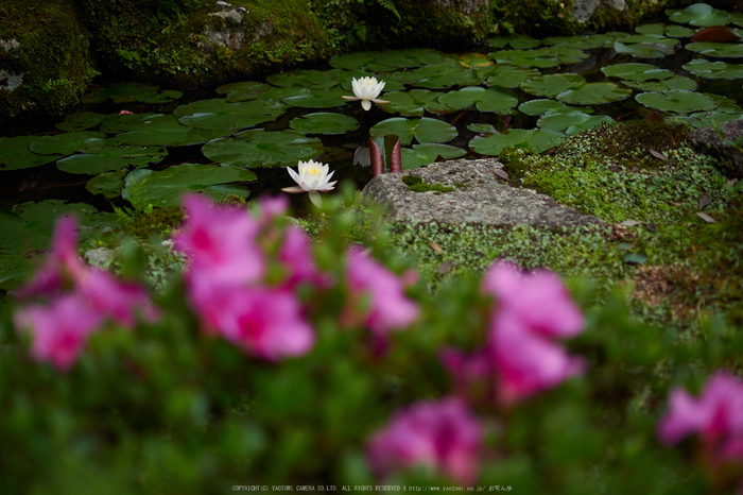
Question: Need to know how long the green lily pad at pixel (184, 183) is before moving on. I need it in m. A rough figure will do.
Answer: Approx. 0.4 metres

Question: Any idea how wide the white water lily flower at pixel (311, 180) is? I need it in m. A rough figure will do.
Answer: Approx. 0.1 metres

